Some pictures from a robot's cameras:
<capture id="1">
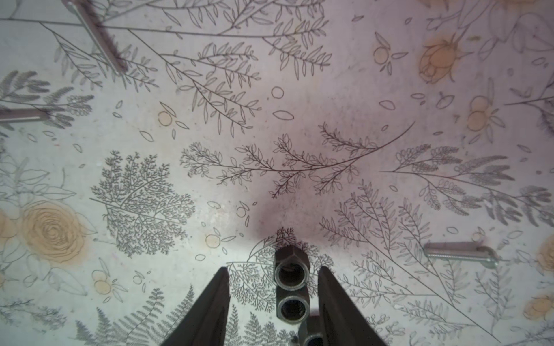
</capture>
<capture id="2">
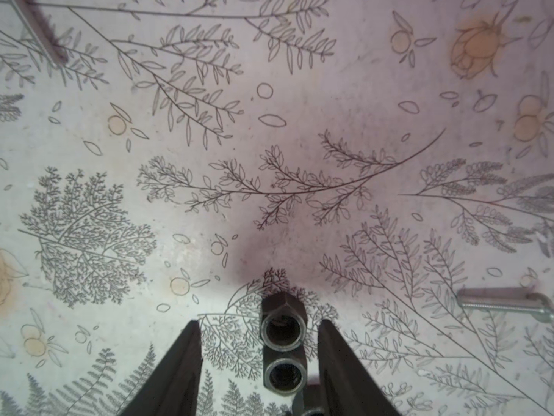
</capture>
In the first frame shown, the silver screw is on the right.
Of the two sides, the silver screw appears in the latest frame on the right.
